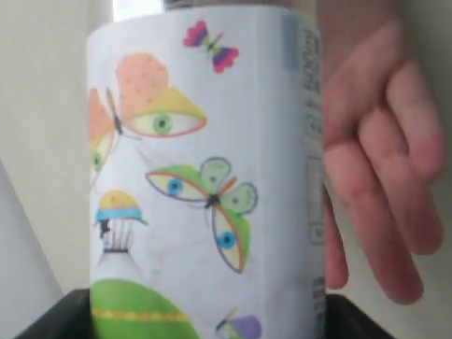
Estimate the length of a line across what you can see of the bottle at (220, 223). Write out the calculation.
Actual size ≈ 5.3 cm
Edges: (91, 224), (322, 223)
Size in the image = √((322 - 91)² + (224 - 223)²) = 231 px
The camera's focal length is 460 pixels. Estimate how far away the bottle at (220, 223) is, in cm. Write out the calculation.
Depth = focal length × actual size / size in the image = 460 × 5.3 / 231 = 10.6 cm
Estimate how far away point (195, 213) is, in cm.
9.7
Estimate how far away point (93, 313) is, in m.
0.106
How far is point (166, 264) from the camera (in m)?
0.097
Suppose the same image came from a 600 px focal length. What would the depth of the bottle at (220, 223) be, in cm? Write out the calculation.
Depth = focal length × actual size / size in the image = 600 × 5.3 / 231 = 13.8 cm
